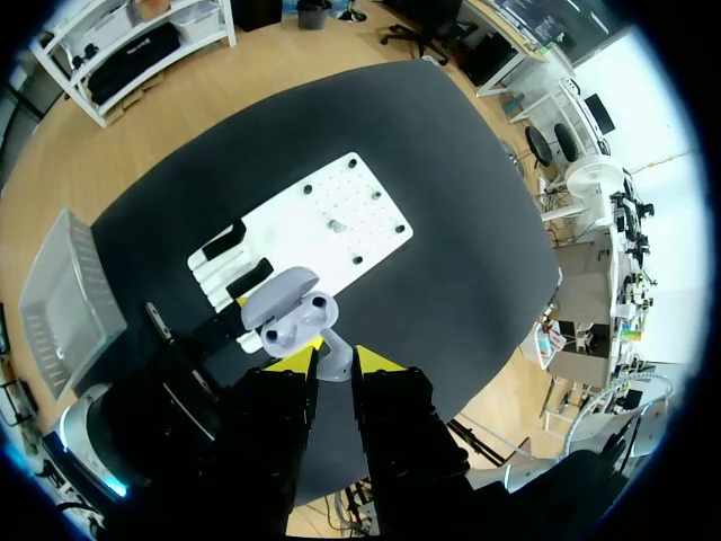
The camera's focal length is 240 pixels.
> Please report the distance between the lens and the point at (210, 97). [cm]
102.5
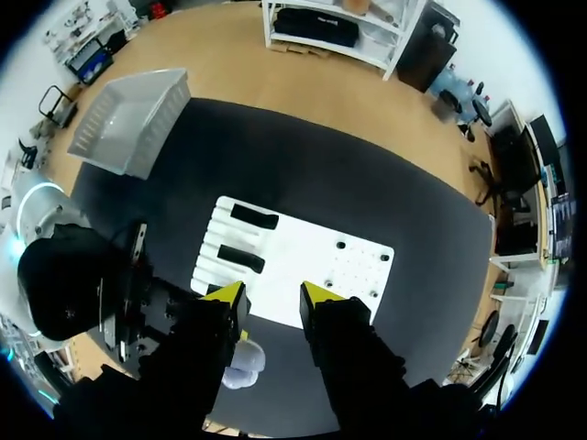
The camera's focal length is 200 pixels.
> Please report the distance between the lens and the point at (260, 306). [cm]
26.6
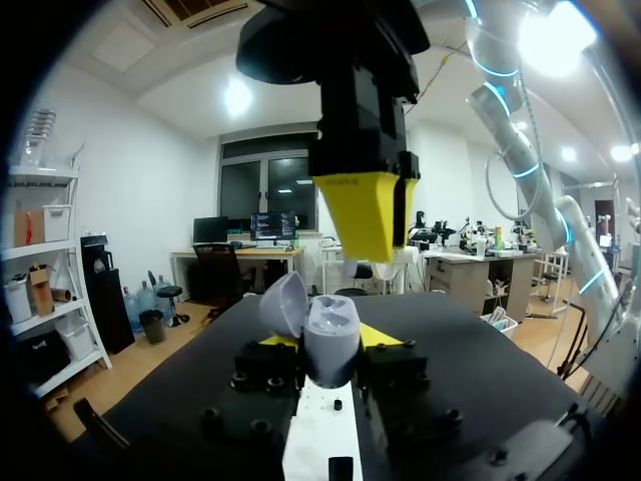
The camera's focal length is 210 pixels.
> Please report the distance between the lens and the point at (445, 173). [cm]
245.8
